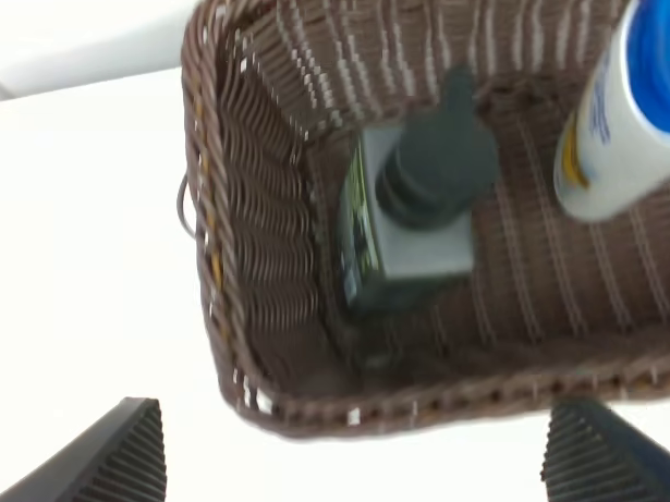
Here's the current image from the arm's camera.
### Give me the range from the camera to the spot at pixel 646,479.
Roughly 8.3 centimeters.

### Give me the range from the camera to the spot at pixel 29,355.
Roughly 34.3 centimeters.

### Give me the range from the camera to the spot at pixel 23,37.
Roughly 36.5 centimeters.

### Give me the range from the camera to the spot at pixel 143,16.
Roughly 36.1 centimeters.

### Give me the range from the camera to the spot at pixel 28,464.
Roughly 33.3 centimeters.

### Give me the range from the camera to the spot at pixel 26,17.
Roughly 35.0 centimeters.

